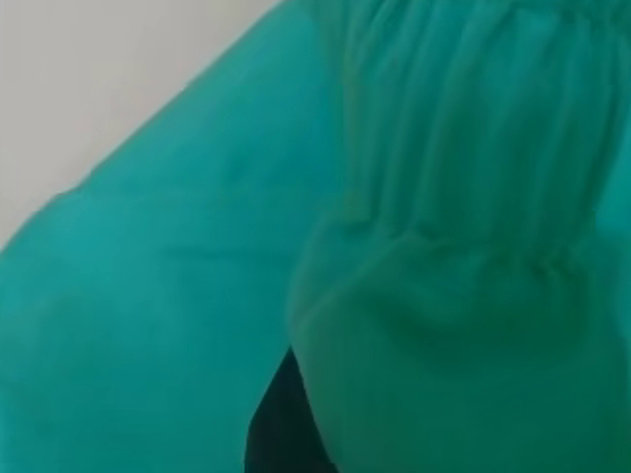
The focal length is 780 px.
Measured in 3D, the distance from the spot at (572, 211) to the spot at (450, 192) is 1.0 centimetres.
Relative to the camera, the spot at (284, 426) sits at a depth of 6.3 centimetres.
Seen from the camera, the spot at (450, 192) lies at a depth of 6.0 centimetres.
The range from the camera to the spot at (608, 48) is 6.0 centimetres.
